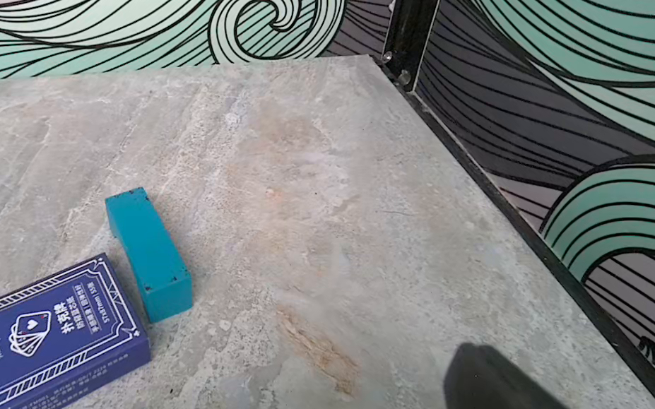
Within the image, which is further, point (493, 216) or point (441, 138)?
point (441, 138)

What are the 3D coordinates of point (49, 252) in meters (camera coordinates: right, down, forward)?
(-0.177, 0.030, 0.275)

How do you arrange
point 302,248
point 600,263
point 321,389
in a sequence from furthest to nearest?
point 600,263 > point 302,248 > point 321,389

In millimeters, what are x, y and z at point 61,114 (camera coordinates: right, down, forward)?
(-241, -77, 390)

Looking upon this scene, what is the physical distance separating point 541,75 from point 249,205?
0.742ft

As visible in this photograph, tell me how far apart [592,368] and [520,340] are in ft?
0.11

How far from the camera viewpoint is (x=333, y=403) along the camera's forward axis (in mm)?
242

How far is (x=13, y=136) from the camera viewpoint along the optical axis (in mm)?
357

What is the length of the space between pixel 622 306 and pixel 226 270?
24.6 centimetres

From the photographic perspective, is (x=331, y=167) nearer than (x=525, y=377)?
No

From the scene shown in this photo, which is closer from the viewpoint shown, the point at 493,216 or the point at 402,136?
the point at 493,216

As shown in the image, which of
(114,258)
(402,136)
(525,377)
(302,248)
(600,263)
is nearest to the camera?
(525,377)

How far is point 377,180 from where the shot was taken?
0.39 meters

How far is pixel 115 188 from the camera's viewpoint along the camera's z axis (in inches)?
12.92

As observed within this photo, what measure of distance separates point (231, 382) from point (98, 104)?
29.5 cm

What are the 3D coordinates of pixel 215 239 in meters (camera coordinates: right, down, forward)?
(-0.074, 0.021, 0.308)

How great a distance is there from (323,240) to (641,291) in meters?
0.18

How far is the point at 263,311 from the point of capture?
27.3cm

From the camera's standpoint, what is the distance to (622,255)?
35.1 cm

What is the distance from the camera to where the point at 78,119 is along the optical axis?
389mm

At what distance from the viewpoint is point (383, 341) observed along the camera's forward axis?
0.28m

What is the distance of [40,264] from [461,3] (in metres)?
0.39

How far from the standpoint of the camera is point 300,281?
29.6 centimetres
